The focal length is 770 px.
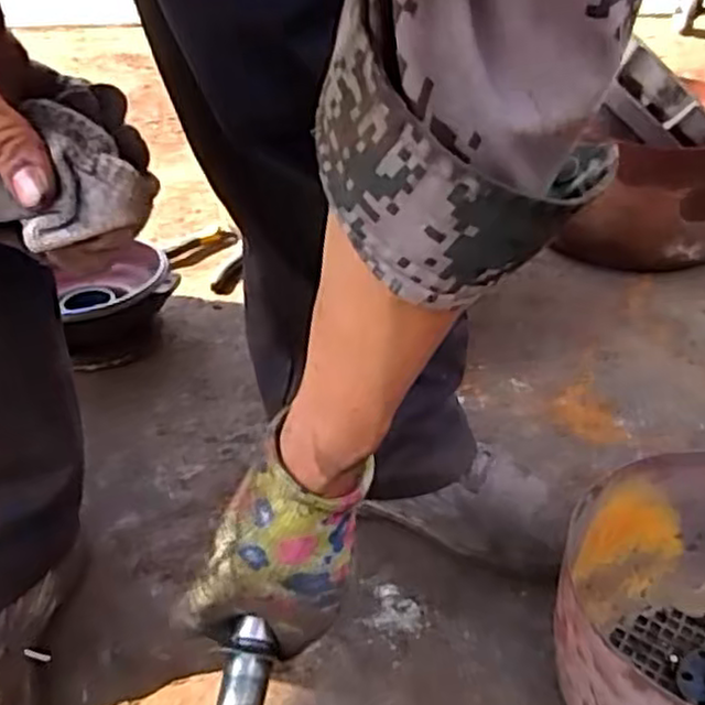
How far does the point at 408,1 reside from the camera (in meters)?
0.253

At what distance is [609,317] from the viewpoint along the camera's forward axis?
0.891 metres

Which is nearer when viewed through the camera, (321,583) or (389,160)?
(389,160)

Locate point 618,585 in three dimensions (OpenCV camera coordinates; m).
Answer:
(0.200, 0.174, 0.547)

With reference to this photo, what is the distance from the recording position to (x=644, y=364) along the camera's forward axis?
81.3 cm

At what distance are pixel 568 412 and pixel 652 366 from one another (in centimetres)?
14.1

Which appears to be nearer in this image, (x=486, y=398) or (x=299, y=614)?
(x=299, y=614)

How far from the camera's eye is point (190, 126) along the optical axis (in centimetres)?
51.6

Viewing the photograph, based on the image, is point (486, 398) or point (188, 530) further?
point (486, 398)

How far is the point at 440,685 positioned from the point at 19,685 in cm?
26.5

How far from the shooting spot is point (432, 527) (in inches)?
23.34

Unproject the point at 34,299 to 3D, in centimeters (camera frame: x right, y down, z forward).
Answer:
(-19.1, -3.1, 49.4)

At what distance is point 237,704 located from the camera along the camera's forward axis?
402 mm

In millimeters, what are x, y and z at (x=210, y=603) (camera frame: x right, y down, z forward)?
(-72, 132, 406)

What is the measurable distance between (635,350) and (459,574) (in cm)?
38.0

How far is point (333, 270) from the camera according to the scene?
34.5 cm

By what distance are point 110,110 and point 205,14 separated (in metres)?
0.071

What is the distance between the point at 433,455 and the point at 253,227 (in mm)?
224

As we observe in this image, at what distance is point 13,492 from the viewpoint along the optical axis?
483 millimetres

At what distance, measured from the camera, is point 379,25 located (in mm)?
279

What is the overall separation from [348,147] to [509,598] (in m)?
0.395

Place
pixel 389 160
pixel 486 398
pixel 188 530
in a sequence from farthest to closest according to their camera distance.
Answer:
1. pixel 486 398
2. pixel 188 530
3. pixel 389 160

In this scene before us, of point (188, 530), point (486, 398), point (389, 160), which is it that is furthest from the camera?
point (486, 398)
